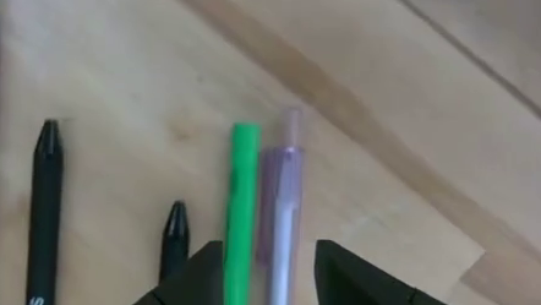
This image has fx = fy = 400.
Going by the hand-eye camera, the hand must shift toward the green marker up.
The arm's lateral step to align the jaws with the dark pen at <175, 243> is 3.2cm to the left.
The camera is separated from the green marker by 13.4cm.
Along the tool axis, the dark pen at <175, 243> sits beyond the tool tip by 2.8cm.
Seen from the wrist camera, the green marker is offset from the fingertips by 0.8cm to the left.
